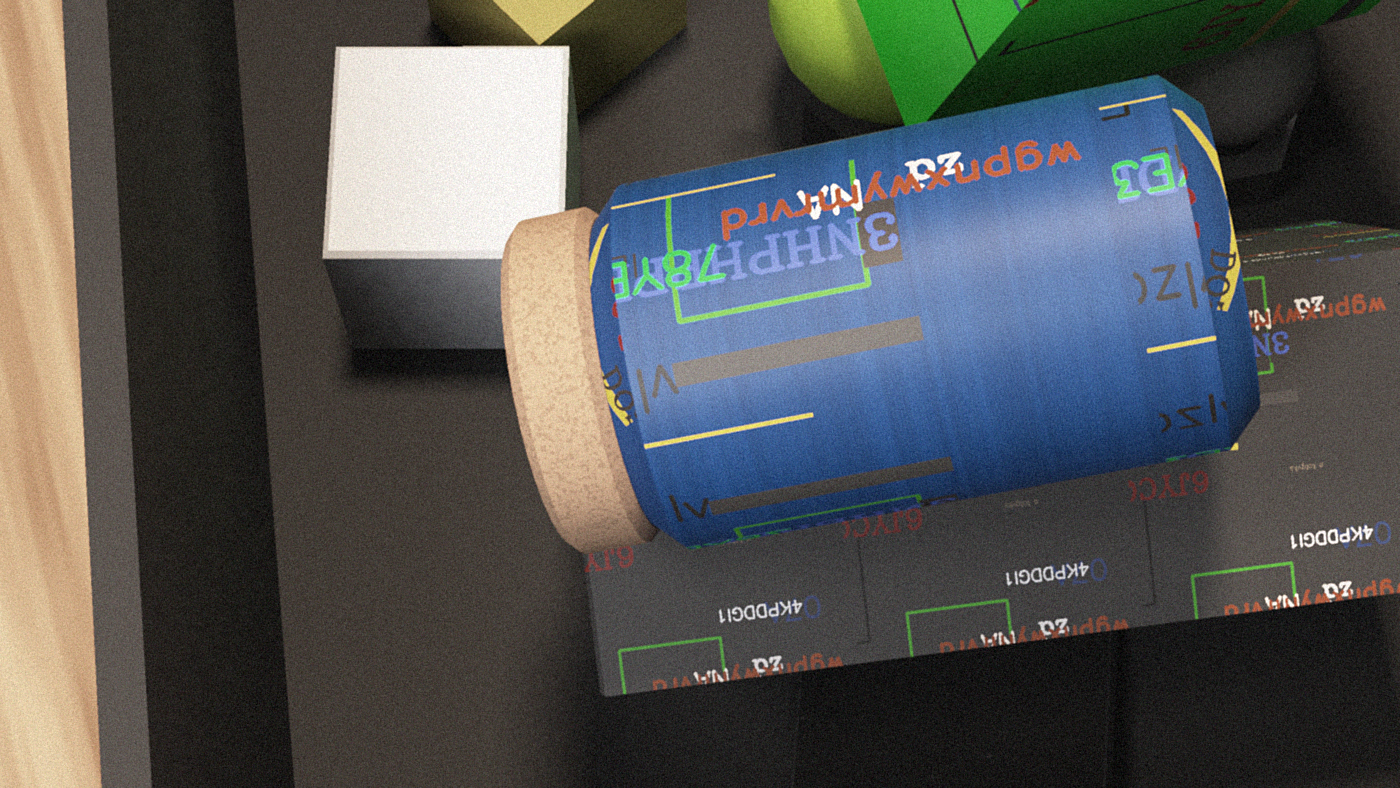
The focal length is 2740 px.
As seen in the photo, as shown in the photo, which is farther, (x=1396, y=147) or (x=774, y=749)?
(x=1396, y=147)

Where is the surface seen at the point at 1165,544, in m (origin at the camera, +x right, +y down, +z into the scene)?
(0.086, 0.028, 0.509)

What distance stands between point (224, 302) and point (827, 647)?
15.5 cm

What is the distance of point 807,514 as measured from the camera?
453 millimetres

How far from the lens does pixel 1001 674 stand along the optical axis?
584 mm

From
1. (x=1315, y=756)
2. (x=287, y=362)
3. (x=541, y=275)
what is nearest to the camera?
(x=541, y=275)

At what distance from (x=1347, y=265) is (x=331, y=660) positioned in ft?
0.773

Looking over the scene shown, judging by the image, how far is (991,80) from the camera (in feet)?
1.756

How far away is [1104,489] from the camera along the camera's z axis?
50.7cm

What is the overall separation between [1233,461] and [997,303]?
0.324 feet

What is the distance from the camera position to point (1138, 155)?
43.1 cm

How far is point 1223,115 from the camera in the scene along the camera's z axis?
0.599 meters

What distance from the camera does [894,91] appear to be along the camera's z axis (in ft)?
1.832

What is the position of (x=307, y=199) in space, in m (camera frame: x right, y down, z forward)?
(-0.092, -0.046, 0.642)

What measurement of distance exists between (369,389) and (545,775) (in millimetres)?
99

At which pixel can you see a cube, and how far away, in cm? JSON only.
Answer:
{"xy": [441, 184], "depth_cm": 58.6}

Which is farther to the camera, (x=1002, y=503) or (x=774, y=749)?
(x=774, y=749)

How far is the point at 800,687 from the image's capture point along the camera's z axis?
1.916 ft
